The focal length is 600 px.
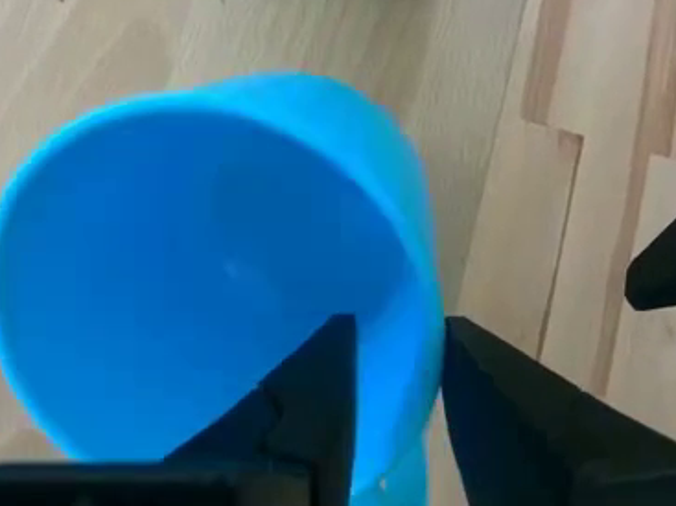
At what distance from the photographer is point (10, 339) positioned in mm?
100

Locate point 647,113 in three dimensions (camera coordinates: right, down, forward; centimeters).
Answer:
(19.6, -8.9, 37.1)

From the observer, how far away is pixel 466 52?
21.2cm

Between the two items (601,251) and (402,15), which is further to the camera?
(601,251)

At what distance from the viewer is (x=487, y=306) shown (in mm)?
355

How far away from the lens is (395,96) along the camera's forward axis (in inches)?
8.21

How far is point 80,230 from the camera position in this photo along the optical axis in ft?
0.367

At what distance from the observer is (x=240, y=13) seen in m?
0.208

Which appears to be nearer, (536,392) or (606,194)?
(536,392)

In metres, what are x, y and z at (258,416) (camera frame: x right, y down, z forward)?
(-0.009, 0.018, 0.068)

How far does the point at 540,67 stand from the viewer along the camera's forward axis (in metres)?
0.369

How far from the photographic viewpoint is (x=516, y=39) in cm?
21.5

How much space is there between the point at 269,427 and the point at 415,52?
17.5 cm

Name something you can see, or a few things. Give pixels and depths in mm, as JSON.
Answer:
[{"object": "blue mug", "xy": [212, 267], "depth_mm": 152}]

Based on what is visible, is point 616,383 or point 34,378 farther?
point 616,383

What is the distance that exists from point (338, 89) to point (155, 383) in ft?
0.380

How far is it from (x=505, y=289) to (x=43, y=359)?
293mm

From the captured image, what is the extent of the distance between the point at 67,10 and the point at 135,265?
4.92 inches
